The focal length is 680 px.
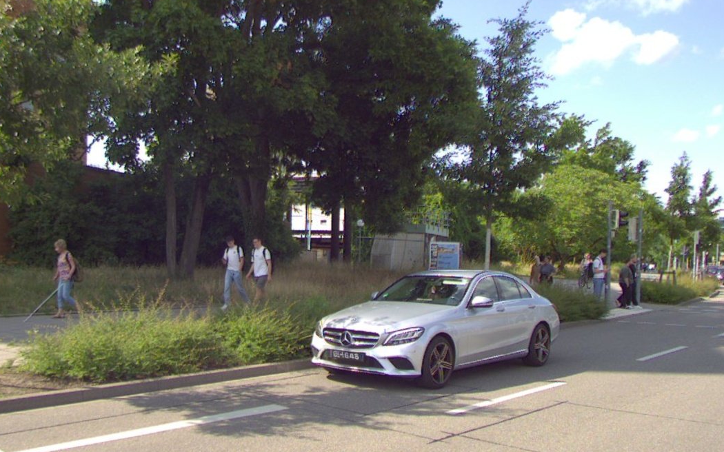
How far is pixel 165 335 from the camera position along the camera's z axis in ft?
28.4

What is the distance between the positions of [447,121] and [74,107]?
37.3 ft

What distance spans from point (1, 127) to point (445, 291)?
6627 mm

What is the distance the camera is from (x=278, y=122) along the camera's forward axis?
20399mm

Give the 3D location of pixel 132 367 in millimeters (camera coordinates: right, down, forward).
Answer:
(-2781, 1651, 7946)

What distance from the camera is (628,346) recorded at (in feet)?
44.5

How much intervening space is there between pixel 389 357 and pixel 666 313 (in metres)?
17.0

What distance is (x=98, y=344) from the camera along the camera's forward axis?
781 cm

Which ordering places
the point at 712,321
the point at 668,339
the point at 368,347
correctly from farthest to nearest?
the point at 712,321, the point at 668,339, the point at 368,347

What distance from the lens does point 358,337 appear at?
869 cm

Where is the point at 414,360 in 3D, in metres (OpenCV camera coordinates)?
(0.62, 1.56, 8.37)

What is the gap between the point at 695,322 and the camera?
62.9ft

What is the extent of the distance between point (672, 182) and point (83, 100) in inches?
1176

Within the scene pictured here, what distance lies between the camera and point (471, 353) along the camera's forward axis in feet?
30.4

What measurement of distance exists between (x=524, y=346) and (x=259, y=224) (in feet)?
57.4

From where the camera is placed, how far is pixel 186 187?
29331 millimetres

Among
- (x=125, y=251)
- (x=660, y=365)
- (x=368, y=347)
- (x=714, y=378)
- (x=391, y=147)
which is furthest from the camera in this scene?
(x=125, y=251)

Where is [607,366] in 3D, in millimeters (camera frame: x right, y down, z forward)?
(3550, 2008, 10602)

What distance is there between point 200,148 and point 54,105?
30.2 feet

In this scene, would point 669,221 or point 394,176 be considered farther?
point 669,221

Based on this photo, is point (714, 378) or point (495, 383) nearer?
point (495, 383)

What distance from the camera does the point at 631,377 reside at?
9687 millimetres

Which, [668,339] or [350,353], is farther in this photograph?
[668,339]
